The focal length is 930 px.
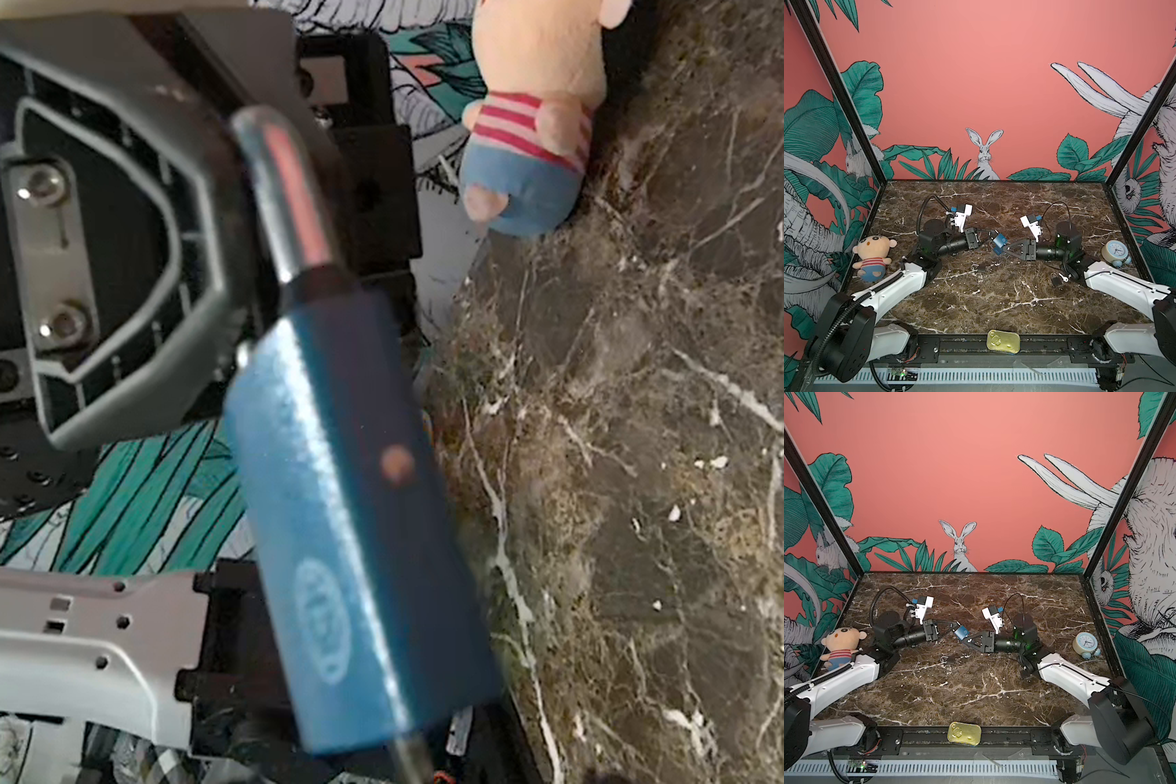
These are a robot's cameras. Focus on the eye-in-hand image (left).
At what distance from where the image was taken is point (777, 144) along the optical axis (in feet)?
1.337

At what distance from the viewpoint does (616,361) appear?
1.568 feet

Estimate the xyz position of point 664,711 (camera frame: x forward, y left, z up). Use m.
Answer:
(0.381, -0.109, -0.117)

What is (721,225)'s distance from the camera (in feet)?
1.402

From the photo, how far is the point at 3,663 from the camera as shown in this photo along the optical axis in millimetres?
428

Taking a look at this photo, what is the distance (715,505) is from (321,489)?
0.336 metres

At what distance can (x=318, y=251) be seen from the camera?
87 mm

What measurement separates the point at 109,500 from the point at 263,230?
0.735 m

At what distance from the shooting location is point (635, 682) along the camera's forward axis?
400mm

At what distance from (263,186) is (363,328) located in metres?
0.019

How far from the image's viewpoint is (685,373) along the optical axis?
1.387 feet

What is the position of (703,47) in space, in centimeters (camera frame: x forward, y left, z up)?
(48.3, -16.9, 17.6)

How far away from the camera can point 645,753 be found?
0.385m

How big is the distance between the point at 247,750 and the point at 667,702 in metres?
0.189

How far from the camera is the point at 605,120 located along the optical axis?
0.560 m

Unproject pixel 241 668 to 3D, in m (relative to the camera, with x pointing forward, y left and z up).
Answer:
(0.434, 0.067, -0.114)

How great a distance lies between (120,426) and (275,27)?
63mm

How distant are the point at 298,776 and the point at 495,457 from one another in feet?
0.665
